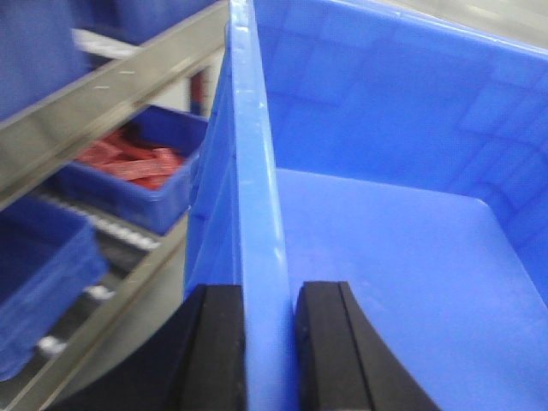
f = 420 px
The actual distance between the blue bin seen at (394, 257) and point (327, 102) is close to 145 millimetres.
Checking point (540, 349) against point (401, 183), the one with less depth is point (540, 349).
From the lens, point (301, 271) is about 342 millimetres away.
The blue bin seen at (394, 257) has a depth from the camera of 368 millimetres.
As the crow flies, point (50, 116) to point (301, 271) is 376 millimetres.
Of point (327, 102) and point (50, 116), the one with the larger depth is point (50, 116).
